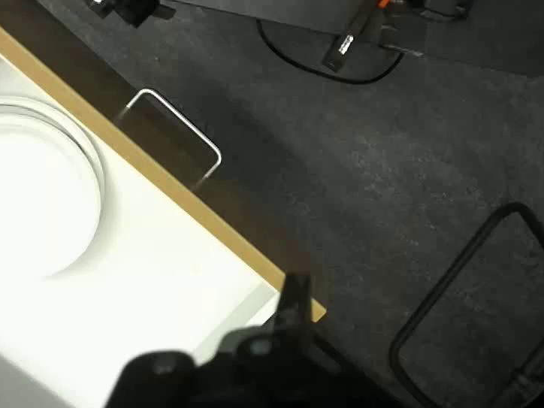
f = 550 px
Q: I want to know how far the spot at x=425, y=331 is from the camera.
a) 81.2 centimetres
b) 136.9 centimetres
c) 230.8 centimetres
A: b
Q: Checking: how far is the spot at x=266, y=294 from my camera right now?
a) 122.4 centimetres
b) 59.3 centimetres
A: b
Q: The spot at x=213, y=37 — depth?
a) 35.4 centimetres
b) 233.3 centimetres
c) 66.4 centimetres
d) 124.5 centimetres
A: d
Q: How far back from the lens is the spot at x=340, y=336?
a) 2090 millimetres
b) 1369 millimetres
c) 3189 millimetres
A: b
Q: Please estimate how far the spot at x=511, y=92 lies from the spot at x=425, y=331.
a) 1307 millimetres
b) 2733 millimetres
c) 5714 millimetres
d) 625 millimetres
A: d
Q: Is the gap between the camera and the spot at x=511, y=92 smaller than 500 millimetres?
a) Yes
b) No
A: b
